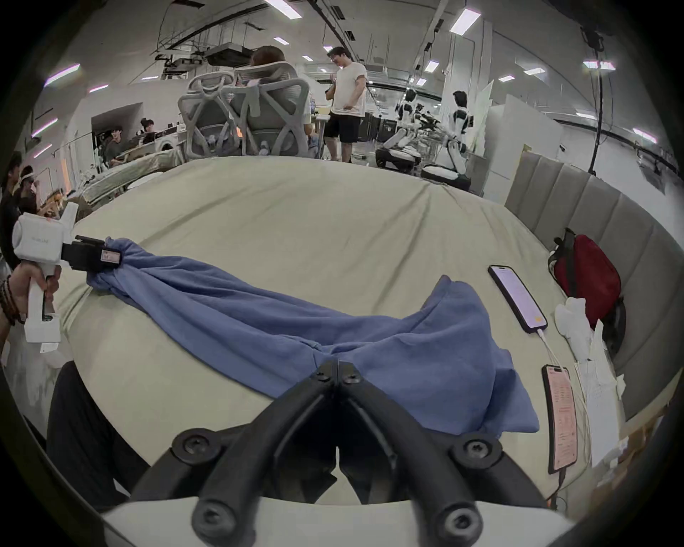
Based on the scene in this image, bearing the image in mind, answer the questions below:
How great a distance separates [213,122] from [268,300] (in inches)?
67.58

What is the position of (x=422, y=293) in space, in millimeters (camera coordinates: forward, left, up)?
(273, -115, -28)

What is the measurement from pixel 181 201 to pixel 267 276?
1.520 ft

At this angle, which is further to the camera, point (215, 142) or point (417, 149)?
point (417, 149)

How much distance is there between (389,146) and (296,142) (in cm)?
268.3

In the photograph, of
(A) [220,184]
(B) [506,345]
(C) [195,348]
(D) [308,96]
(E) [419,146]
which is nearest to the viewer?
(C) [195,348]

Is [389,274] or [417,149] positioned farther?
[417,149]

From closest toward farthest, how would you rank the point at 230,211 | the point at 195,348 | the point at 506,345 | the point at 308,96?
the point at 195,348 → the point at 506,345 → the point at 230,211 → the point at 308,96

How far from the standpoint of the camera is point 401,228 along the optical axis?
0.410 m

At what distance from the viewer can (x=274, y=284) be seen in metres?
0.255

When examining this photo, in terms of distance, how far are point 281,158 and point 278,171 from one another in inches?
11.95

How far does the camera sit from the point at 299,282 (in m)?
0.262

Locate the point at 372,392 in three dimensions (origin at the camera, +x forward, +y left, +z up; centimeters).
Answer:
(7.3, -1.2, -4.9)

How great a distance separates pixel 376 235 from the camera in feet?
1.232

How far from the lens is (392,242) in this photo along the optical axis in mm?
363

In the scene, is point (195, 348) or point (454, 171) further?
point (454, 171)

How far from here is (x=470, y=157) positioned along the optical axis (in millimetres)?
2483

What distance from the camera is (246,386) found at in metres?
0.144

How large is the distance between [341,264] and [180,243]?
11.95 inches

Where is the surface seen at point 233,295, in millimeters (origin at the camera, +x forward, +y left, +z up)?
(190, 112, -22)

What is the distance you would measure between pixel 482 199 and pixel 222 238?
106.2 centimetres

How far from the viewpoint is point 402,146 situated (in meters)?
3.119

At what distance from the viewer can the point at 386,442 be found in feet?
0.160
